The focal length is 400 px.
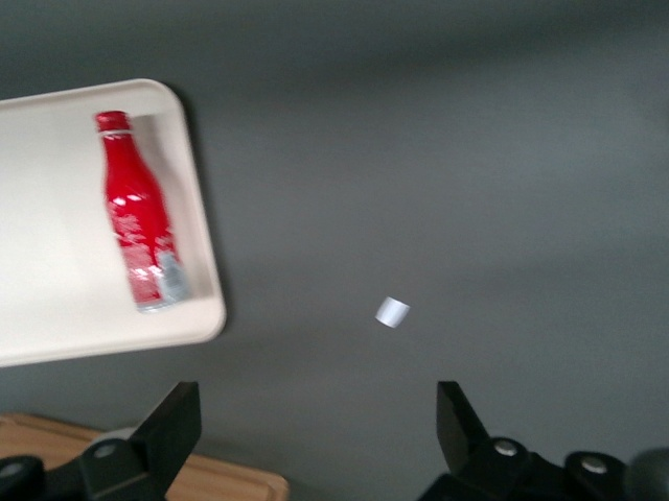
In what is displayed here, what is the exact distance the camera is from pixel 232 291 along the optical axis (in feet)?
1.398

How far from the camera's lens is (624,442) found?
1.498ft

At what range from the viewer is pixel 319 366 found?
1.444 feet

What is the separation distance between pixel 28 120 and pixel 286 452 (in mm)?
443

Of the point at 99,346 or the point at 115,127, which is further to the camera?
the point at 99,346

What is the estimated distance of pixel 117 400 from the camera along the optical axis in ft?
1.475

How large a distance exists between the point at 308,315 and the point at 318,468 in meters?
0.187

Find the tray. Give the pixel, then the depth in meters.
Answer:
(62, 303), 0.429 meters

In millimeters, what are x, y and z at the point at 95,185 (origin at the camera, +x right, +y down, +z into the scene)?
(-248, -67, 408)

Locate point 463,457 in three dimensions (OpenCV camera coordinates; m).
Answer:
(0.033, 0.055, 0.105)

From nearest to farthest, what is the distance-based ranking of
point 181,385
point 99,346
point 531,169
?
point 181,385 < point 531,169 < point 99,346

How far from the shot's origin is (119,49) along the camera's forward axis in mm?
381

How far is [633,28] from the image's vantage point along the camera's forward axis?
37.3 centimetres

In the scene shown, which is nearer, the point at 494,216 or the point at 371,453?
the point at 494,216

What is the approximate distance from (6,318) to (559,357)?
602 millimetres

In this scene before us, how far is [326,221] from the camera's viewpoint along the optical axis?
1.349 feet

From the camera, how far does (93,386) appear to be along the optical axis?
1.465ft

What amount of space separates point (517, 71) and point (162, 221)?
0.372m
